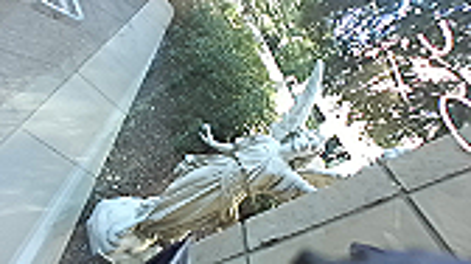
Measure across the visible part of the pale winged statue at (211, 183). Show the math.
Physical size ≈ 119.4 cm
Edges: (93, 249), (306, 131)
Size in the image = sqrt((306 - 93)^2 + (249 - 131)^2) = 244 px
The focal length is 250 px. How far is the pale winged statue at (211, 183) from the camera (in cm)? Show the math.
Distance = focal length * physical size / size in the image = 250 * 119.4 / 244 = 122.3 cm
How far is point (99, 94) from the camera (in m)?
1.91
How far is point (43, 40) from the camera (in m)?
1.55
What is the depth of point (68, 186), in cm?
137.3
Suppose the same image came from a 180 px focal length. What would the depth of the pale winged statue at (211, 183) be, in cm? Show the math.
Distance = focal length * physical size / size in the image = 180 * 119.4 / 244 = 88.1 cm
